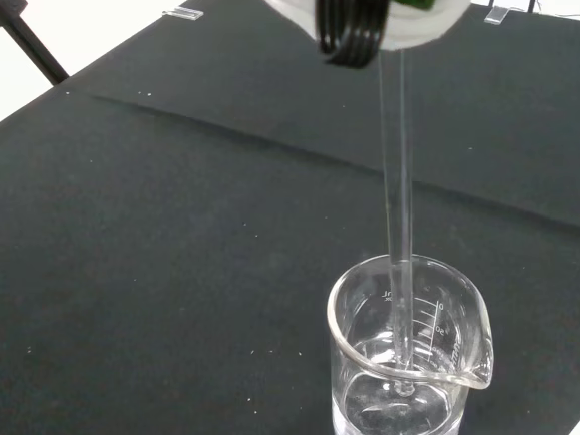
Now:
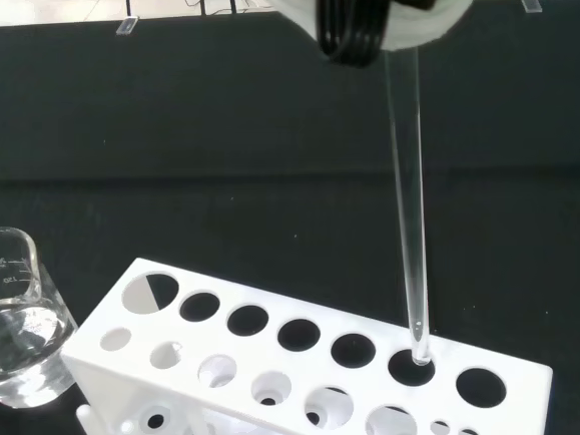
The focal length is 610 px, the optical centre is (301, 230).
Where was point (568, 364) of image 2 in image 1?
out of view
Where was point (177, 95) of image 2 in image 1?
[563, 121]
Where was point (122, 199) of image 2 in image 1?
[494, 238]
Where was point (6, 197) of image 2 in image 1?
[358, 192]
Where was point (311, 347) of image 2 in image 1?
out of view
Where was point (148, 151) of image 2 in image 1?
[527, 184]
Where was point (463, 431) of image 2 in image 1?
out of view
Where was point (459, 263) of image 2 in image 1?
out of view
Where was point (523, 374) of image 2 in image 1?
out of view
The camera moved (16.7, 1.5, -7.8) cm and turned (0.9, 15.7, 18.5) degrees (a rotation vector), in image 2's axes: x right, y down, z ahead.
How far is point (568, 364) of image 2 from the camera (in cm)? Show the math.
Match in image 1: out of view, so can't triangulate
Estimated depth ~ 38.6 cm
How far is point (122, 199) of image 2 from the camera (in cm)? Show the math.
Match in image 1: (494, 238)
Lens distortion: small
Corrected for the turn = (494, 238) rotated by (-0.9, -15.7, -18.5) degrees = (318, 214)
Shift in x = 318 - 122 = 196 px
Pixels from centre = 318 - 301 = 17 px
Depth = (focal length * move right - pixels from centre * move ahead) / shift = (610 * 16.7 - 17 * (-7.8)) / 196 = (10187 - (-132.6)) / 196 = 10319.6 / 196 = 52.7 cm
